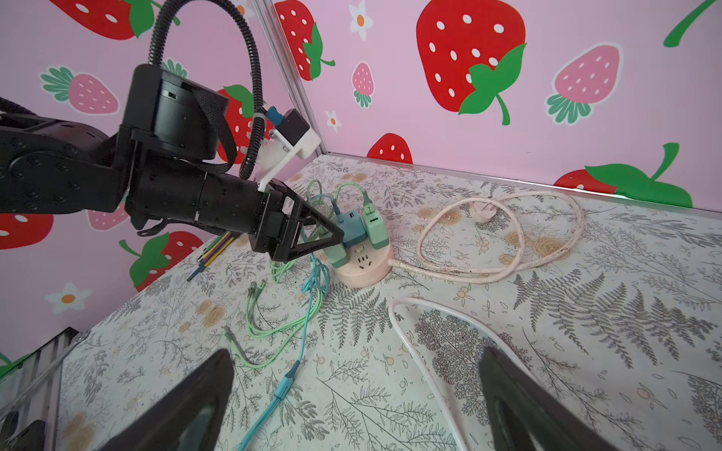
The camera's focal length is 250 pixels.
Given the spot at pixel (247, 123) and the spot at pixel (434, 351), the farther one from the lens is the spot at pixel (247, 123).
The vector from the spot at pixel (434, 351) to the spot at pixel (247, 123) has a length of 646mm.
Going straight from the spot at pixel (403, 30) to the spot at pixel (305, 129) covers 320mm.
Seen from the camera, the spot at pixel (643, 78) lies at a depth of 307mm.
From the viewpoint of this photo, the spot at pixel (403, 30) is 460mm away.
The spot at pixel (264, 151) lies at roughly 279mm from the camera.
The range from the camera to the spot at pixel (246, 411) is 305mm.
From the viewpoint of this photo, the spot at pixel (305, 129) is 283mm away.
